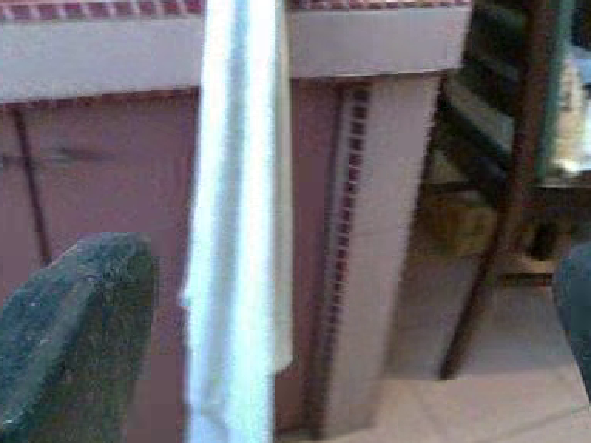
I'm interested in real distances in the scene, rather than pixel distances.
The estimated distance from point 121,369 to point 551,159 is 91.2 cm.
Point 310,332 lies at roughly 91.4 cm from the camera.
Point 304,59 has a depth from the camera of 59.2 cm.
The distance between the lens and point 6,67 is 50.8 cm.
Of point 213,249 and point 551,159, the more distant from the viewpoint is point 551,159.
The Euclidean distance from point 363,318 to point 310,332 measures 8.1 cm.
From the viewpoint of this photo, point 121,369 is 8.5 cm away.
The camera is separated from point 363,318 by 89.3 cm.
